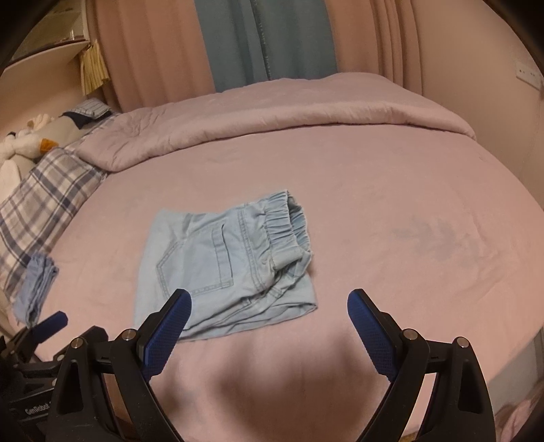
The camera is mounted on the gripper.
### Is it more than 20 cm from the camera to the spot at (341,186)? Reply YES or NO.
YES

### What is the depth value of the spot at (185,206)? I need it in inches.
approx. 15.3 in

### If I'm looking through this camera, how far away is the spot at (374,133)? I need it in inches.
approx. 19.4 in

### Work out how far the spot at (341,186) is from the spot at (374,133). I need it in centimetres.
approx. 30.9 cm

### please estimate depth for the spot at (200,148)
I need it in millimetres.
approx. 613 mm

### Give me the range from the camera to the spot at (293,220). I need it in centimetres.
approx. 24.6 cm

